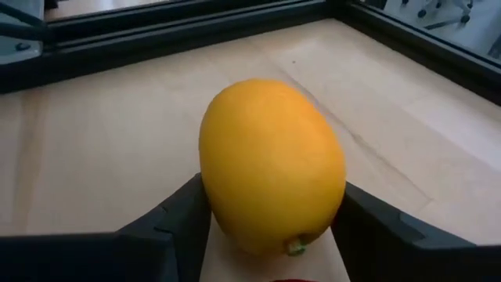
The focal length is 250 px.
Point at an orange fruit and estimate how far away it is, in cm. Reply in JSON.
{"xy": [272, 164], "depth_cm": 7.5}
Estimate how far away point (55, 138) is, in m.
0.16
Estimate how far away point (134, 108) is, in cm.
17.7
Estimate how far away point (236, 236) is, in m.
0.08
